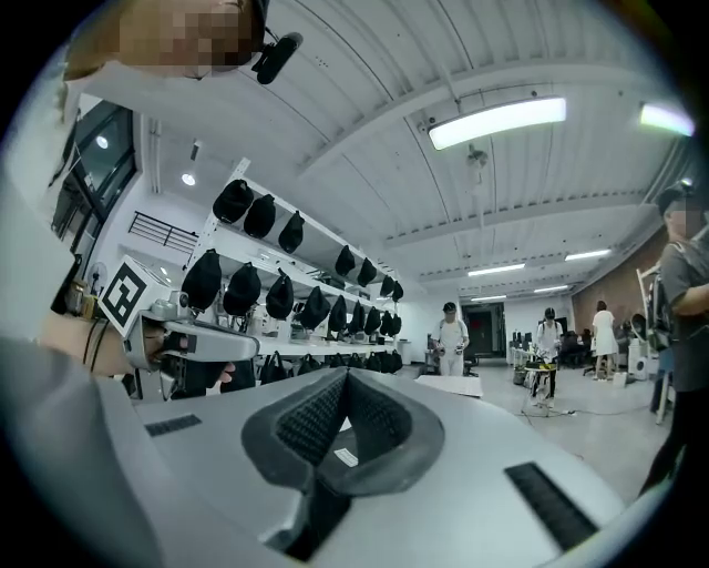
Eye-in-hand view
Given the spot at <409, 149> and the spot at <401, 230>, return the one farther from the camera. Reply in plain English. Farther: the spot at <401, 230>
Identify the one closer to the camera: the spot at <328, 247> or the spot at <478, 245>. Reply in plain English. The spot at <328, 247>, by the look of it.
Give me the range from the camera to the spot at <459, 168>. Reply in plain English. Its depth is about 145 cm.
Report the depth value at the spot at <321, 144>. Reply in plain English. Close to 142 cm.
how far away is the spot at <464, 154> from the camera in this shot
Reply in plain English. About 128 cm.
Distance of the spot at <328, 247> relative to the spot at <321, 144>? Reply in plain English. About 114 cm apart.
